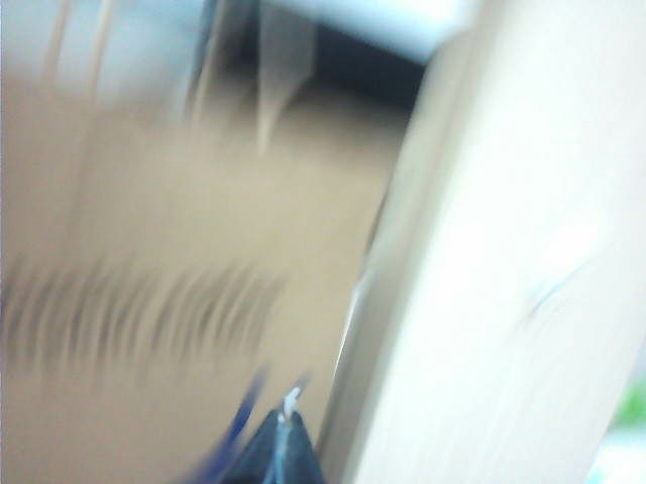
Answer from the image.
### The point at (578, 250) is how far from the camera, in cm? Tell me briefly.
The point at (578, 250) sits 29.0 centimetres from the camera.

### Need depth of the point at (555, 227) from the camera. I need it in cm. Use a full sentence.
The range from the camera to the point at (555, 227) is 28.0 centimetres.

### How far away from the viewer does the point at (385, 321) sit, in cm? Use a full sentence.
The point at (385, 321) appears at a camera distance of 29.4 centimetres.

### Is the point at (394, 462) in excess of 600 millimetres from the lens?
Nope

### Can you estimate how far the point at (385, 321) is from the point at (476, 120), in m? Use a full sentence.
The vector from the point at (476, 120) to the point at (385, 321) has a length of 0.133 metres.

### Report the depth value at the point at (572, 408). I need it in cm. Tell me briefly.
The point at (572, 408) is at a depth of 33.1 centimetres.

